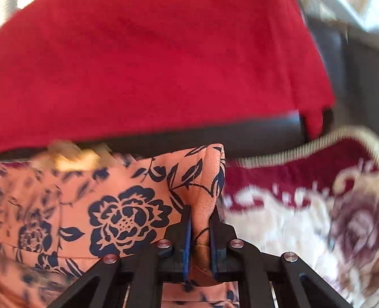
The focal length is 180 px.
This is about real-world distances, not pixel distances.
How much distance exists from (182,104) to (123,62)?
0.150 m

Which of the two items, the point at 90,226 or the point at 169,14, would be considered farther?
the point at 169,14

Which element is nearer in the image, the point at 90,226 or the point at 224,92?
the point at 90,226

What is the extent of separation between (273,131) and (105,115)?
1.120 feet

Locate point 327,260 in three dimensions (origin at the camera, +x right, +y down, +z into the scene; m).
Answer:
(0.203, 0.156, 0.162)

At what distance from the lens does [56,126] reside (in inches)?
12.67

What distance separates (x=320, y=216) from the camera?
215 millimetres

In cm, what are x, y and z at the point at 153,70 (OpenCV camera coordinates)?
(-6.9, -15.8, 30.0)

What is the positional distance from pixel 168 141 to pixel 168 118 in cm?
4.5

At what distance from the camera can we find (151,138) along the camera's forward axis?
13.04 inches

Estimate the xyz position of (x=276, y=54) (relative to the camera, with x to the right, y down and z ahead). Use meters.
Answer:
(0.170, -0.202, 0.275)

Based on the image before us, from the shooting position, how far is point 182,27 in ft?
0.905

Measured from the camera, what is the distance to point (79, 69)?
0.294m

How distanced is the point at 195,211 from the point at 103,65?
337mm

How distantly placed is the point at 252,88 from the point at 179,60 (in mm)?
148

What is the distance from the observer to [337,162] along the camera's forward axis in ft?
0.757

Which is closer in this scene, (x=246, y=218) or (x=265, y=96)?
(x=246, y=218)

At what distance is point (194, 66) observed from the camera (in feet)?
0.978

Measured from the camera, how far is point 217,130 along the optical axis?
0.330 metres

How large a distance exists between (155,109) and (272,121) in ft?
0.760

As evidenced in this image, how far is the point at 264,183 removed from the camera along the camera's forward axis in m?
0.278
